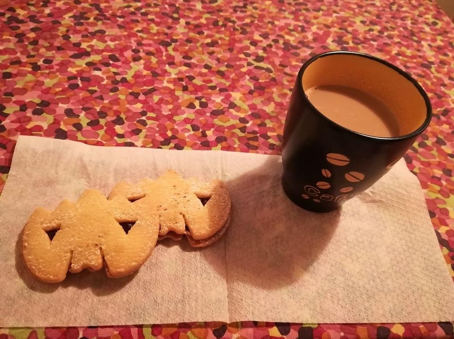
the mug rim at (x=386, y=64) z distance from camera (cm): 31
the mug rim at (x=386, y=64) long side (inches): 3
